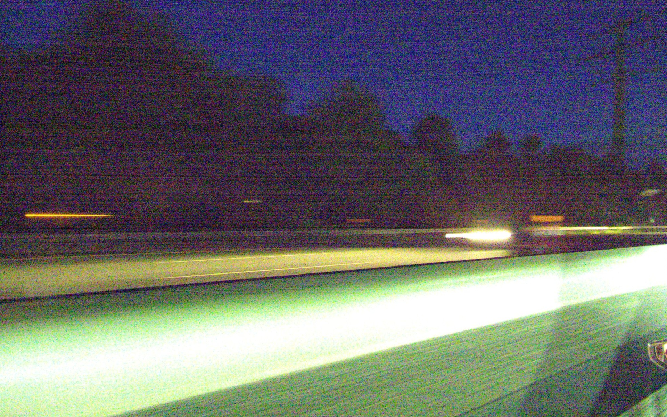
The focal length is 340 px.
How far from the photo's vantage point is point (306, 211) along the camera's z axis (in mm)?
25367

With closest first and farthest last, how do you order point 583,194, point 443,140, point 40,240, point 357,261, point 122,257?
point 357,261 → point 122,257 → point 40,240 → point 443,140 → point 583,194

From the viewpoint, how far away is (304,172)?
26.3 m

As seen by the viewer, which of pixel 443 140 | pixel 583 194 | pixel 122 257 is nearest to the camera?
pixel 122 257

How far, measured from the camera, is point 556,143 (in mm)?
61760

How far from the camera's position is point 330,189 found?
25625 millimetres

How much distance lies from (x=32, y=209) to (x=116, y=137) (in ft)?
20.2

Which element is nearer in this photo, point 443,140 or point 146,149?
point 146,149

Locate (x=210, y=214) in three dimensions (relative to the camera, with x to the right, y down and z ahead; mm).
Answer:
(-8177, 197, 22281)

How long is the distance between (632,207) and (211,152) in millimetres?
71766

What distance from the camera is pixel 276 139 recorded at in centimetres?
2827

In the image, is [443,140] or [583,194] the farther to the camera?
[583,194]

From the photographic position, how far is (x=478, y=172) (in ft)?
155

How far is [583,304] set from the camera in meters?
5.73

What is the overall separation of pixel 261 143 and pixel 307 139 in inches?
240

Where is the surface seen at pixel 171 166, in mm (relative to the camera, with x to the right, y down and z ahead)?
(-11334, -2926, 23573)

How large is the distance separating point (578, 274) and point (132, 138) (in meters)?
24.8

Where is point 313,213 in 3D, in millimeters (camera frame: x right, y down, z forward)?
(-1821, 179, 27068)

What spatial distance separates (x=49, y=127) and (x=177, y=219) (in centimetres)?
975

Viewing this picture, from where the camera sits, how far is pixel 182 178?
2299cm

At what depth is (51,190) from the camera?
1964 cm

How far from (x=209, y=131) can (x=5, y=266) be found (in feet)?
60.8

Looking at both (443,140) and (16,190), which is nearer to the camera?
(16,190)
